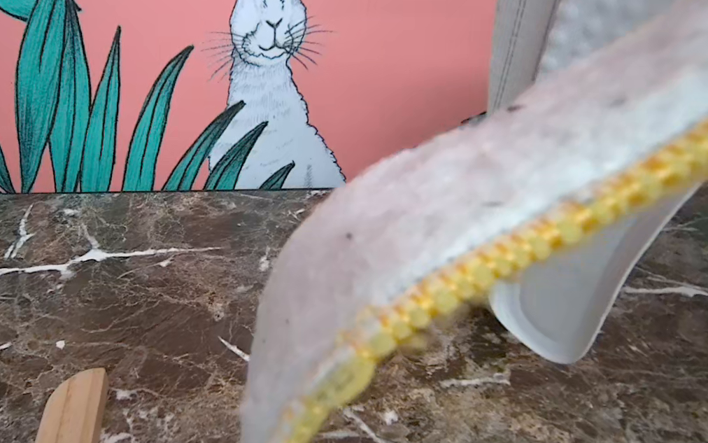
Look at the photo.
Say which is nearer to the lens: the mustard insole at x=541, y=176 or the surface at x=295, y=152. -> mustard insole at x=541, y=176
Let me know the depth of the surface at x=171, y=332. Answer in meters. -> 0.294
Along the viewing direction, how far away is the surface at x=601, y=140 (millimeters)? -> 70
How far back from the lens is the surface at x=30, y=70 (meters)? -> 0.366
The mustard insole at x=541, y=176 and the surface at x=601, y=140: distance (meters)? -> 0.008
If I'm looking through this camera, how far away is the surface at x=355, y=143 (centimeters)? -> 47.4
